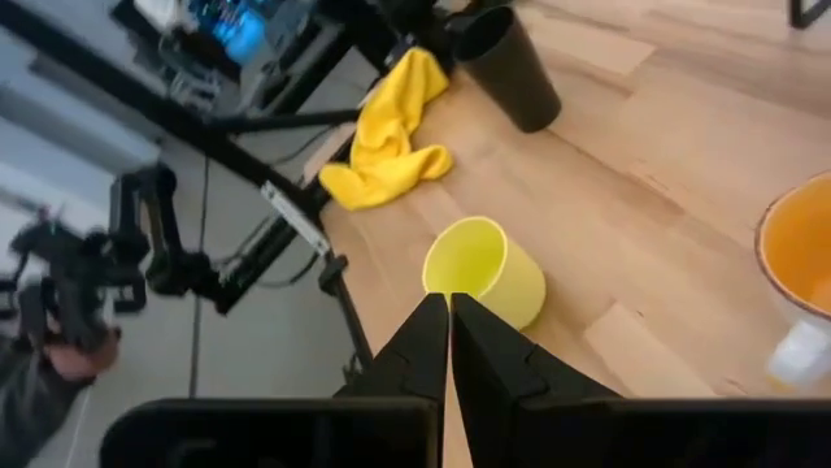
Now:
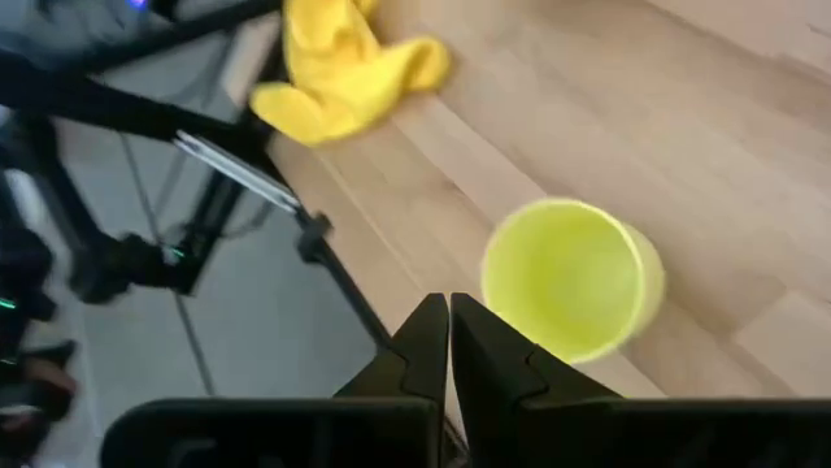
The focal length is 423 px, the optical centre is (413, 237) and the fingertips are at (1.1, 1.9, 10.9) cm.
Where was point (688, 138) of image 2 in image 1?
[576, 214]
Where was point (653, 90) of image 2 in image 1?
[563, 187]
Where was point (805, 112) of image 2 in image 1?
[637, 203]
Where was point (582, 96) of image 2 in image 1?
[524, 189]
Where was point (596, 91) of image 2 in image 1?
[532, 186]
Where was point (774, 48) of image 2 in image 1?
[624, 169]
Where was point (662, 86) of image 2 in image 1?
[568, 185]
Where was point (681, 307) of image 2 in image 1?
[553, 312]
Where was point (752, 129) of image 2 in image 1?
[610, 211]
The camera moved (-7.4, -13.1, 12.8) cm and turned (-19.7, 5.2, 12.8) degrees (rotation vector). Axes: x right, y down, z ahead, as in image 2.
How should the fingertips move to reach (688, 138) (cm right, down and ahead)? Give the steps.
Match in image 1: (576, 214)
Lens distortion: small
Without the rotation = (576, 214) rotated by (19.7, -5.2, -12.8) degrees = (520, 28)
Shift in x = 520 − 688 = -168 px
Pixels from centre = 520 − 413 = 107 px
Depth = (focal length × move right − pixels from centre × move ahead) / shift = (423 × (-7.4) − 107 × 12.8) / (-168) = (-3130.2 − 1369.6) / (-168) = -4499.8 / (-168) = 26.8 cm
Right of the camera ≈ 17.7 cm
Down from the camera ≈ -6.3 cm
From the fingertips = (right, down, depth) − fingertips = (17.7, -6.3, 26.8) − (1.1, 1.9, 10.9) = (16.6, -8.2, 15.9) cm
Is that point where the fingertips would close? no
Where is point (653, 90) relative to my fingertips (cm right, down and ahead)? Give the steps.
Match in image 1: (563, 187)
Lens distortion: small
Without the rotation = (563, 187) rotated by (19.7, -5.2, -12.8) degrees = (503, -1)
Shift in x = 503 − 653 = -150 px
Pixels from centre = 503 − 413 = 90 px
Depth = (focal length × move right − pixels from centre × move ahead) / shift = (423 × (-7.4) − 90 × 12.8) / (-150) = (-3130.2 − 1152) / (-150) = -4282.2 / (-150) = 28.5 cm
Right of the camera ≈ 16.4 cm
Down from the camera ≈ -10.0 cm
From the fingertips = (right, down, depth) − fingertips = (16.4, -10.0, 28.5) − (1.1, 1.9, 10.9) = (15.3, -11.9, 17.6) cm
Is that point where the fingertips would close? no
